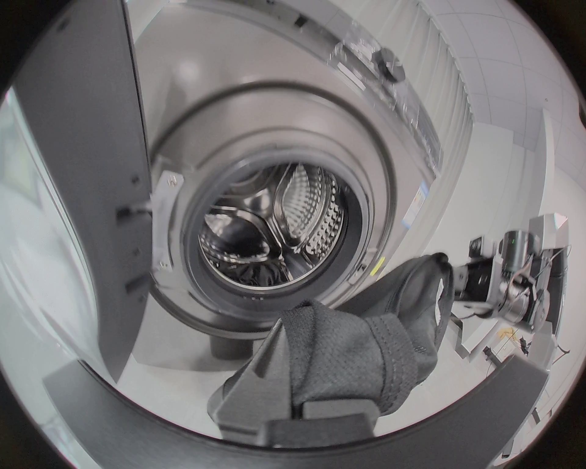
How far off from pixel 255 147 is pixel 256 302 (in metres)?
0.30

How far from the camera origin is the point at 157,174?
133mm

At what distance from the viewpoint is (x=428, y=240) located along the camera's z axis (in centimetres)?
188.6

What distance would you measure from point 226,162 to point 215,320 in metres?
0.28

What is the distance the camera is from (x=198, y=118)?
12.4 cm

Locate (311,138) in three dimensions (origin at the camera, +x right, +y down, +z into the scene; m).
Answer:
(0.023, -0.120, 0.179)

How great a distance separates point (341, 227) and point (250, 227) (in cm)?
30.5

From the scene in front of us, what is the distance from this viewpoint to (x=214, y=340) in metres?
0.28

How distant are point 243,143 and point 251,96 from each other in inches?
2.11

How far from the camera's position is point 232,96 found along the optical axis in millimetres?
125

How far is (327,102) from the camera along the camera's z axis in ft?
0.52

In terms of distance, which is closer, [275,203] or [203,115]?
[203,115]

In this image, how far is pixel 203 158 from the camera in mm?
148

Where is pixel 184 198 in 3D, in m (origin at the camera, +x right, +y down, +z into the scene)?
(-0.124, -0.041, 0.157)

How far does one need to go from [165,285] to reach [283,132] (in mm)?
274

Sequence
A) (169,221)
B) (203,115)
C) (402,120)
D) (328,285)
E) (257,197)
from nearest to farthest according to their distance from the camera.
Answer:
1. (203,115)
2. (169,221)
3. (402,120)
4. (328,285)
5. (257,197)

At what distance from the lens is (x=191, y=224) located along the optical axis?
0.559 feet

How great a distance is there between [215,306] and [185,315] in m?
0.06

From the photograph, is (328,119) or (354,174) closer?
(328,119)

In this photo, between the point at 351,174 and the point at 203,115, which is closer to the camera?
the point at 203,115

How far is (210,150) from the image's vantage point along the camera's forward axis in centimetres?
14.7

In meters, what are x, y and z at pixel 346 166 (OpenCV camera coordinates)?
(0.076, -0.097, 0.209)

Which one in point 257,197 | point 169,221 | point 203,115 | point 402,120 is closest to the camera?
point 203,115
